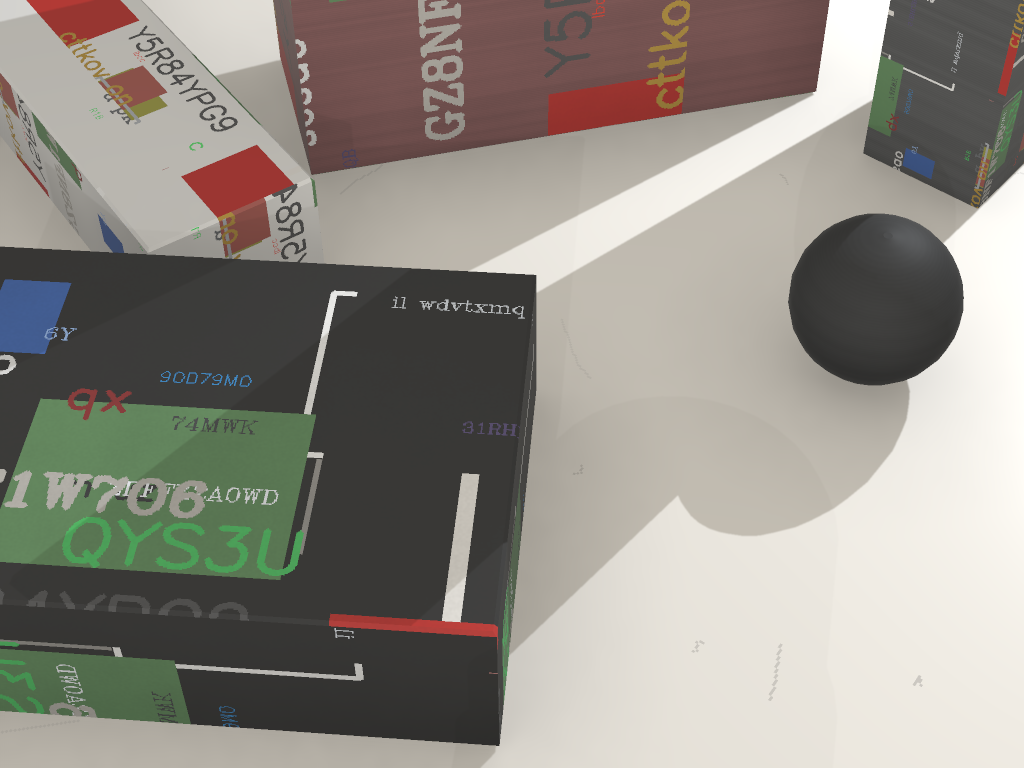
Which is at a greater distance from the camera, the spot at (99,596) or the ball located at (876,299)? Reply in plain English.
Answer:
My answer is the ball located at (876,299).
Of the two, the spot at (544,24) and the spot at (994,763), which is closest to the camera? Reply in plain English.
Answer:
The spot at (994,763), by the look of it.
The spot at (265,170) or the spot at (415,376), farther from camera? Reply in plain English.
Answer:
The spot at (265,170) is farther.
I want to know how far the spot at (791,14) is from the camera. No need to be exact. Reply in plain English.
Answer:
50 cm from the camera.
